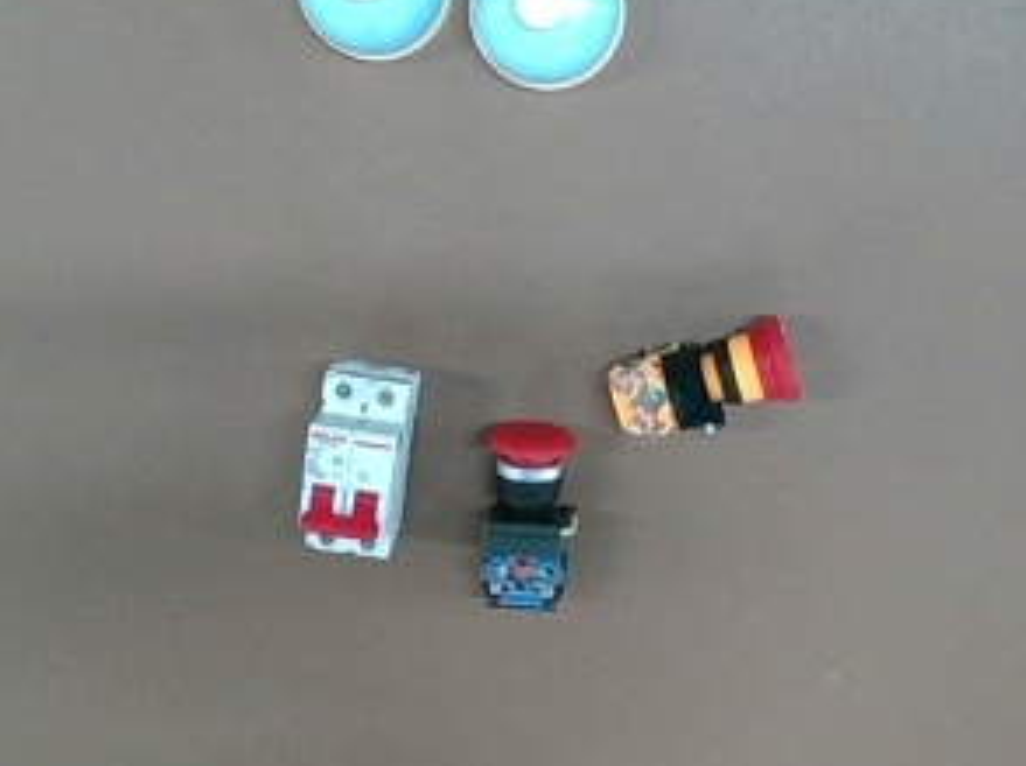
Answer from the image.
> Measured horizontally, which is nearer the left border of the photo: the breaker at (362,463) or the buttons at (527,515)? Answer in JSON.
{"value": "the breaker"}
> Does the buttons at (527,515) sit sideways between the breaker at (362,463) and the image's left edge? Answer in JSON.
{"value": "no"}
